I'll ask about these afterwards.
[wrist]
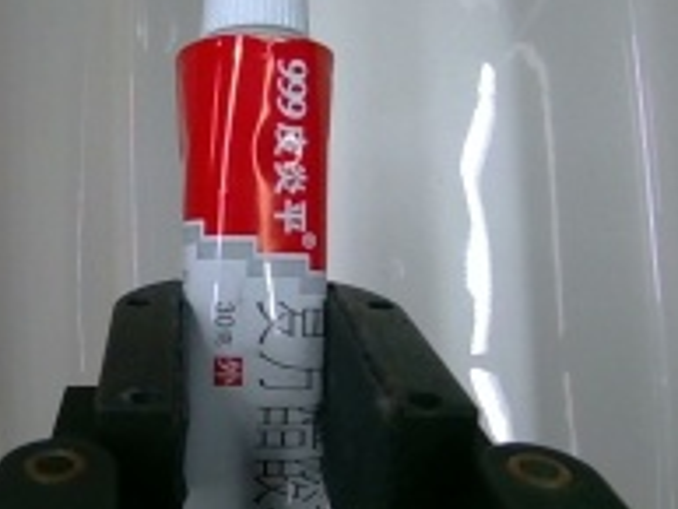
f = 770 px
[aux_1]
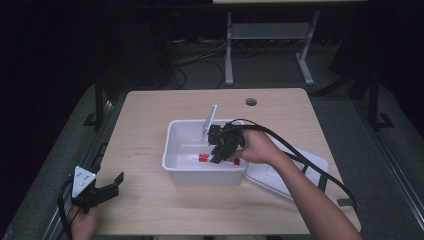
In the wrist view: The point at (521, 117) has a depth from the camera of 241 mm.
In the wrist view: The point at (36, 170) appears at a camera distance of 216 mm.
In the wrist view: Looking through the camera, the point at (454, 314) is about 231 mm away.
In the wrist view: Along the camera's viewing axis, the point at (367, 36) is 236 mm out.
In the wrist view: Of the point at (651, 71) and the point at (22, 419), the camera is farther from the point at (651, 71).
